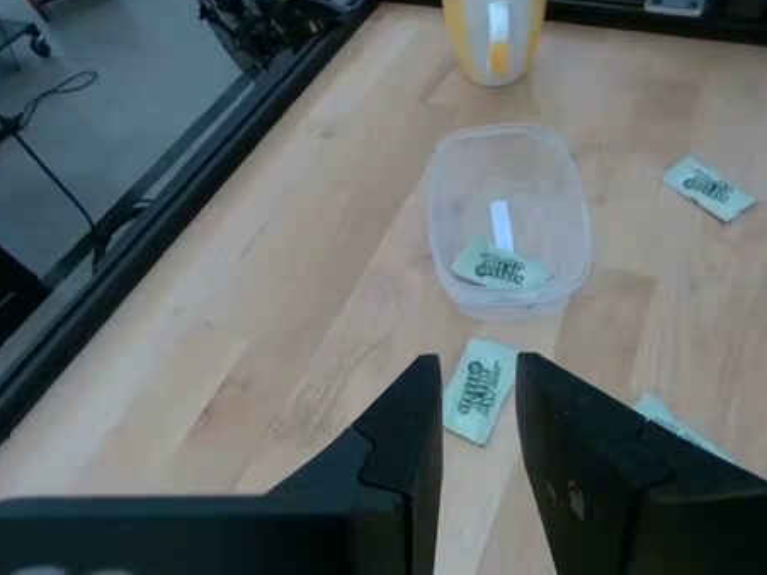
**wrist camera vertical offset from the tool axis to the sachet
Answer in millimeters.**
119 down

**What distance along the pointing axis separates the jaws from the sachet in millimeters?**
184

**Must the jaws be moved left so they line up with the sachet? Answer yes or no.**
No

